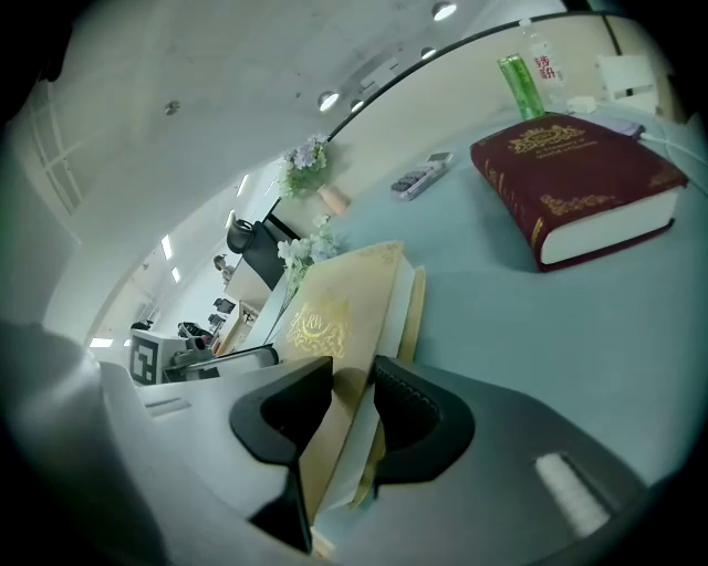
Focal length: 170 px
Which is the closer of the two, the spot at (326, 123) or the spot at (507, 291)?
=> spot at (507, 291)
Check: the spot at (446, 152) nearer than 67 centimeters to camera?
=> Yes.
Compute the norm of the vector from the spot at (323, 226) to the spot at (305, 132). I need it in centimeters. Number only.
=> 511.3
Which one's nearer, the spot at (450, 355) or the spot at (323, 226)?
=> spot at (450, 355)
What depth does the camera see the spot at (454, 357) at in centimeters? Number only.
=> 10.6
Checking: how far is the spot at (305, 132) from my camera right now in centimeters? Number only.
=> 382.5
